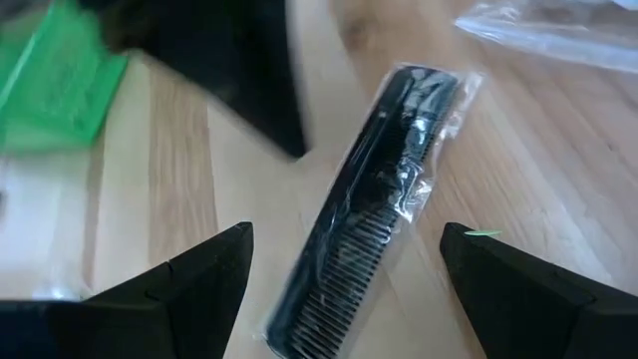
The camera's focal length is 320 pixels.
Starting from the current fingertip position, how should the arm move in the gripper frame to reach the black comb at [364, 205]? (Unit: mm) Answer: right 5, then up 7, then forward 10
